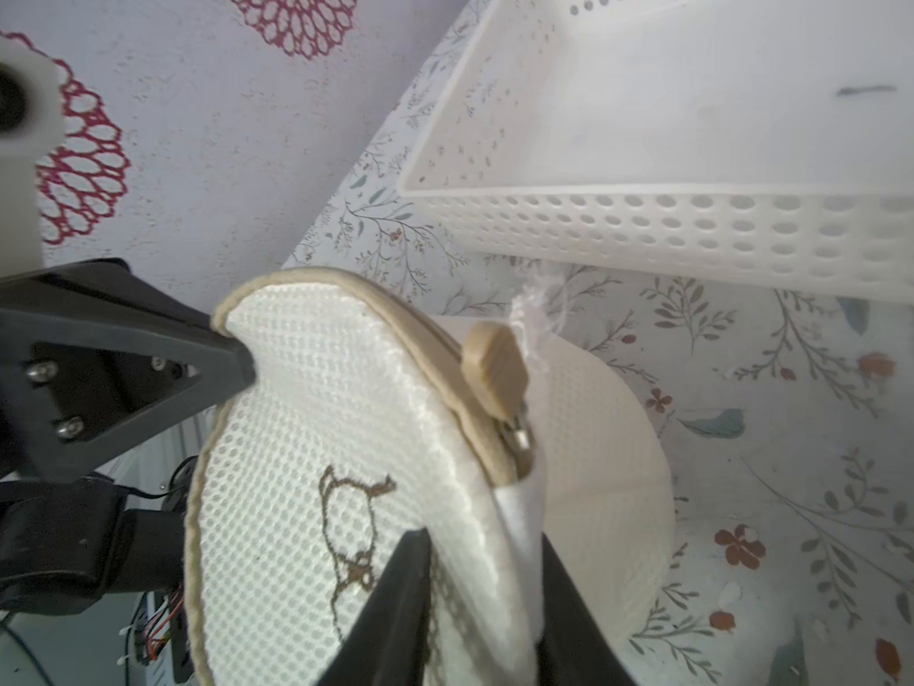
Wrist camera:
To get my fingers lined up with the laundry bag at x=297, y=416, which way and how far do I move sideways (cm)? Estimate: 6.2 cm to the left.
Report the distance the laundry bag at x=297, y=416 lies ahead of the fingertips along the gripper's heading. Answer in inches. Something like 1.8 in.
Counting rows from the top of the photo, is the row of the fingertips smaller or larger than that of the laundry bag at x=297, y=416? The row number is larger for the fingertips.
